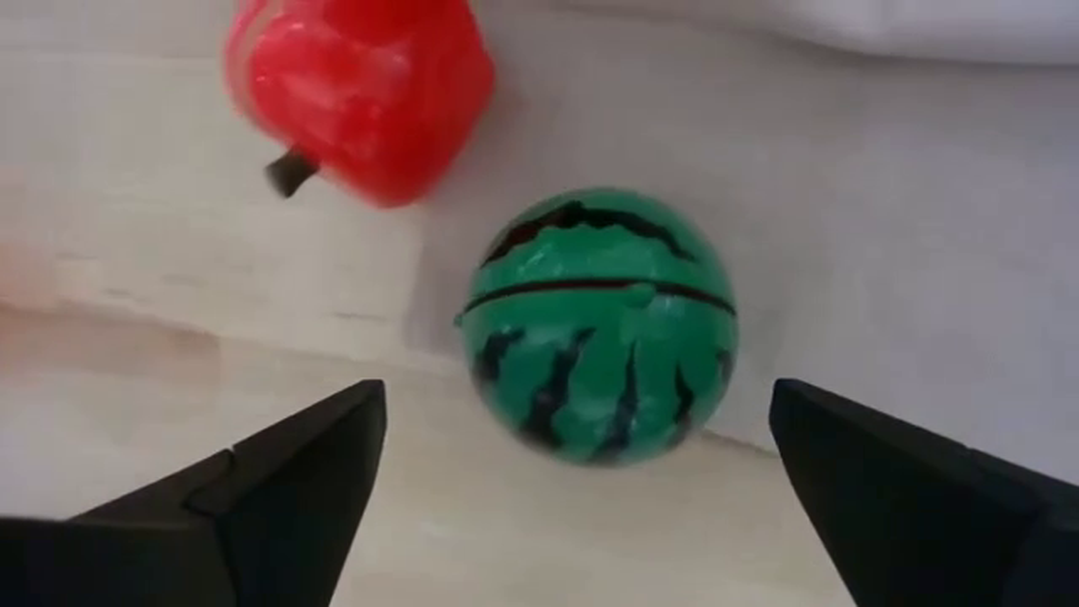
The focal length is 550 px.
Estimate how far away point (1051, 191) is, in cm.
13.1
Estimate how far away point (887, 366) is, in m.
0.143
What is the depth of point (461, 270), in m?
0.170
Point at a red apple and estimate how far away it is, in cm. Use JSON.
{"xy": [365, 93], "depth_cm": 12.2}
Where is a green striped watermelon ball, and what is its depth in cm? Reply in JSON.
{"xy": [601, 324], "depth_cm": 10.2}
